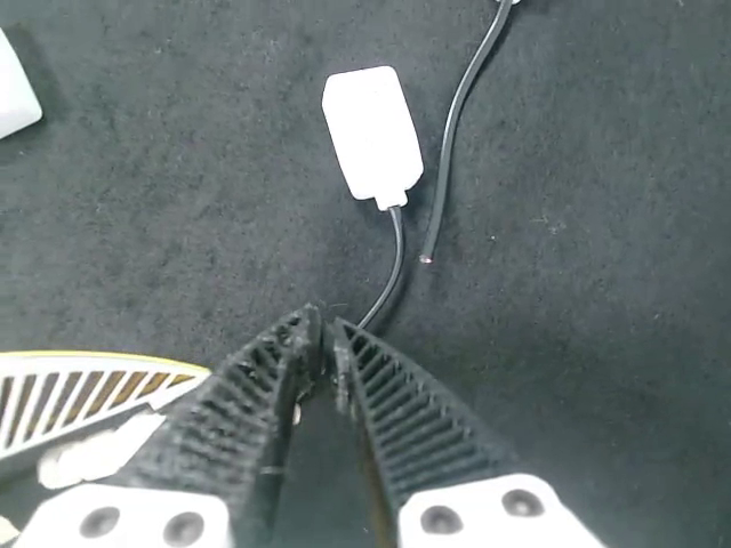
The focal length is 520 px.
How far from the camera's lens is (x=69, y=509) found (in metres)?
0.072

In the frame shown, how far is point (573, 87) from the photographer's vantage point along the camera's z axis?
8.57 inches

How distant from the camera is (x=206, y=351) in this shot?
216 millimetres

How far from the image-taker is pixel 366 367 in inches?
4.45

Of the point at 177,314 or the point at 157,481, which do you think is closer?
the point at 157,481

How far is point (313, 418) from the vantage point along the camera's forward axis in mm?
212

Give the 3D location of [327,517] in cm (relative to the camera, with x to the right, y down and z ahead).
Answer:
(-1.3, 10.2, 21.0)

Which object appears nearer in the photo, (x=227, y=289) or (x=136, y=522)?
(x=136, y=522)

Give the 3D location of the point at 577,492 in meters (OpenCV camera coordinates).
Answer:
(0.087, 0.091, 0.209)

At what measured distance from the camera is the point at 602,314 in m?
0.212

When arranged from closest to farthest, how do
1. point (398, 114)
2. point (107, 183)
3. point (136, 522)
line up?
point (136, 522) → point (398, 114) → point (107, 183)

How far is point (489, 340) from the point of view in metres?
0.213

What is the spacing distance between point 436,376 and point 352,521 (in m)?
0.067

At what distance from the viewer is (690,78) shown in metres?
0.217

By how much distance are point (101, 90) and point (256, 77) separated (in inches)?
2.64

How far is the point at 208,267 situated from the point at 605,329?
0.166 m

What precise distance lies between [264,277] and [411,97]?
0.098 meters

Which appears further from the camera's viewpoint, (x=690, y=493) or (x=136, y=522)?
(x=690, y=493)

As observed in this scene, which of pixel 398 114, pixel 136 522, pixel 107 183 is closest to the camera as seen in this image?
pixel 136 522

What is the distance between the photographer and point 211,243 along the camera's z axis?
0.715 ft

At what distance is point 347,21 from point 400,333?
13.5 cm

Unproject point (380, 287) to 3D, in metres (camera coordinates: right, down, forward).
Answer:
(0.009, 0.009, 0.215)

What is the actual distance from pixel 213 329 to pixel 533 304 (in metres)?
0.133
